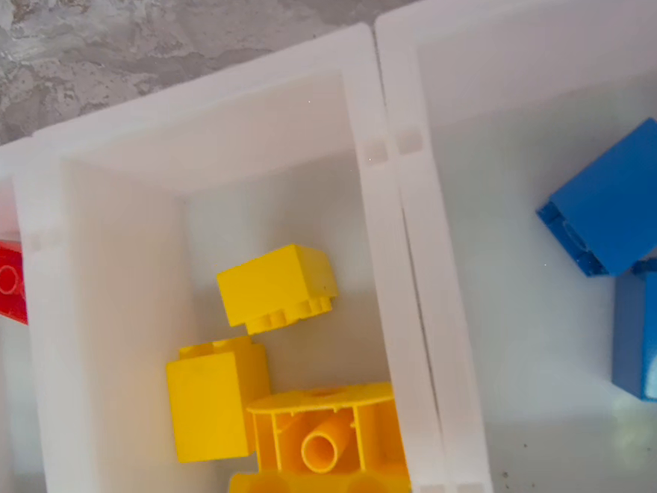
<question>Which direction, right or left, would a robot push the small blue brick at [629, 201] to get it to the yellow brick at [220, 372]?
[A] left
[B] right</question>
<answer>A</answer>
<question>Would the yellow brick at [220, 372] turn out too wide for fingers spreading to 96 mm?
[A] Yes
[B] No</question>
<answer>B</answer>
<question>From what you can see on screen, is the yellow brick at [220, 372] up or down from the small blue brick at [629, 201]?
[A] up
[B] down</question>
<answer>B</answer>
